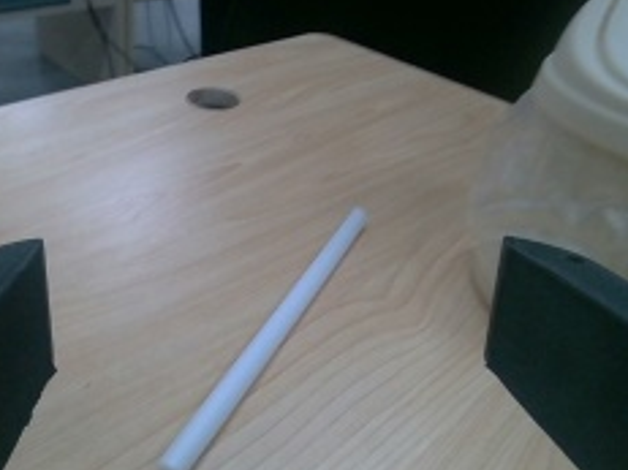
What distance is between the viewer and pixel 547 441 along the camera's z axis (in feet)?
0.965

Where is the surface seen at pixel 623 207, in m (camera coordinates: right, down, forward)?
(0.130, -0.012, 0.279)

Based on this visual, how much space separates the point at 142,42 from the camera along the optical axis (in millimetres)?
1926

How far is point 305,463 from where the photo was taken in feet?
0.842

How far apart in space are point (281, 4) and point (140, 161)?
1178 mm

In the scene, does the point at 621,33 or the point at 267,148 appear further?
the point at 267,148

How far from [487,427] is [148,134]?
0.321 metres

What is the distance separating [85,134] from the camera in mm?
445

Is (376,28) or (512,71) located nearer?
(512,71)

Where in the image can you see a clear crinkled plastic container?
(613,226)

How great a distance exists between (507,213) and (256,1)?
1.328 meters

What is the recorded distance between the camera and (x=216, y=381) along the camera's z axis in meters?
0.281

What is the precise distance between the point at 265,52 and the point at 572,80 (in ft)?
1.375

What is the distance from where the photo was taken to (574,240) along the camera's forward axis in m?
0.294

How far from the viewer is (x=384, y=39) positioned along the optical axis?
1.282 metres

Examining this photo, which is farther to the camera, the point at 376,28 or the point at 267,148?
the point at 376,28

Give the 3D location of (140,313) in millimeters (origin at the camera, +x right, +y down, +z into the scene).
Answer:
(-93, 42, 305)

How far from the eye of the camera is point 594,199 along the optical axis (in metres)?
0.285
